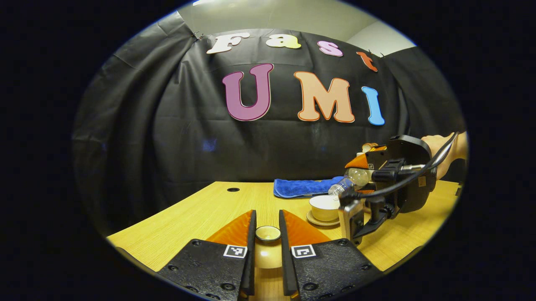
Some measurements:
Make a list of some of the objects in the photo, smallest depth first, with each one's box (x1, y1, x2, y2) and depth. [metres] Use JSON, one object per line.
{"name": "blue towel", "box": [273, 176, 343, 198], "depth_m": 0.444}
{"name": "purple letter U", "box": [222, 64, 274, 121], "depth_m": 0.582}
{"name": "blue letter I", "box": [362, 87, 385, 125], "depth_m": 0.589}

